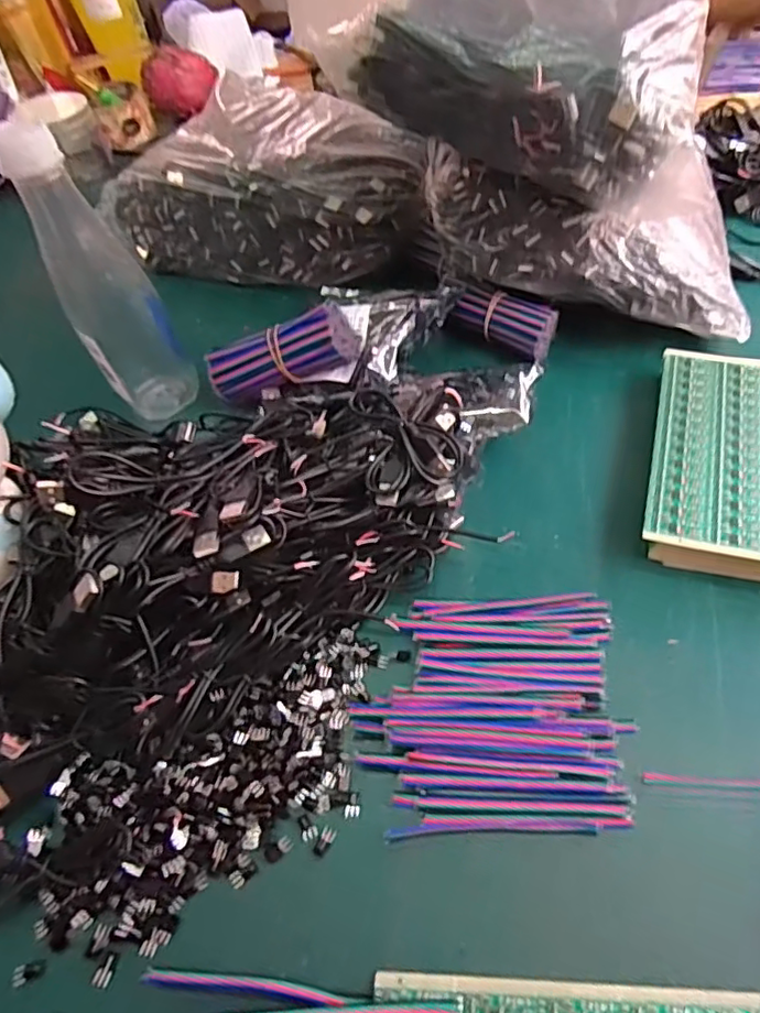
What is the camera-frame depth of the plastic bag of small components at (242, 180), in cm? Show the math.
Edge pixels: (107, 182), (417, 229)
Actual size across the view ≈ 29.0 cm
Apparent size = √((417 − 107)² + (229 − 182)²) = 314 px
Focal length ≈ 640 px
Distance from the camera = focal length × actual size / apparent size = 640 × 29.0 / 314 = 59.1 cm
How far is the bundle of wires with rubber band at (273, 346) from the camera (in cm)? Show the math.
Edge pixels: (211, 387), (351, 326)
Actual size across the view ≈ 10.9 cm
Apparent size = √((351 − 211)² + (387 − 326)²) = 153 px
Distance from the camera = focal length × actual size / apparent size = 640 × 10.9 / 153 = 45.6 cm
